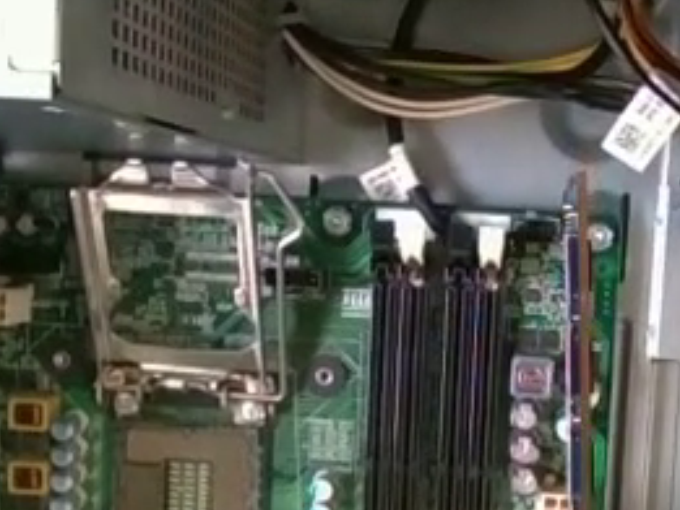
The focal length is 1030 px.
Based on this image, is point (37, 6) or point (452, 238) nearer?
point (37, 6)

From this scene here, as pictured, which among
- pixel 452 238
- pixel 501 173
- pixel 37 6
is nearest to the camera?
pixel 37 6

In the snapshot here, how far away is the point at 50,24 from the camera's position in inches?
5.97

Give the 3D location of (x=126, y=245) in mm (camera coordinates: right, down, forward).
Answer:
(-58, -2, 299)

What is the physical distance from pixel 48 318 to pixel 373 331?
0.09 meters

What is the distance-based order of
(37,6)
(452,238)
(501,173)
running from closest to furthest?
(37,6) < (452,238) < (501,173)

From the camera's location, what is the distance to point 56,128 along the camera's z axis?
0.685ft

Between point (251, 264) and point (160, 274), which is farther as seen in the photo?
point (160, 274)

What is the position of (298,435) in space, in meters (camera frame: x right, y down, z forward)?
(-0.011, 0.051, 0.293)

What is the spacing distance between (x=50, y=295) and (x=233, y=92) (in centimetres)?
10.2

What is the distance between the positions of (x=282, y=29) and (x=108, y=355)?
10.1cm

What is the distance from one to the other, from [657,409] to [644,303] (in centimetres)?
3.2

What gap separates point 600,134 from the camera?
286 mm

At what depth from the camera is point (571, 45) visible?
0.936 feet

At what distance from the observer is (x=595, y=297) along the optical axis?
27.8cm

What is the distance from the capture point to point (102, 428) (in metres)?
0.30

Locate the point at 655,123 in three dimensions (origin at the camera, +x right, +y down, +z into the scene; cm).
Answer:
(7.8, -3.3, 24.8)

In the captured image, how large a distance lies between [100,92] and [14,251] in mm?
151

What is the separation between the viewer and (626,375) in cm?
28.4

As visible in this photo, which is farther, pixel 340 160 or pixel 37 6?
pixel 340 160

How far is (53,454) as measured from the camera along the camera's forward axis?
0.974ft

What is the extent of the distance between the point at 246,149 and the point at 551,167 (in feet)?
0.29

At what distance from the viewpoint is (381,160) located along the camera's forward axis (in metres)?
0.29
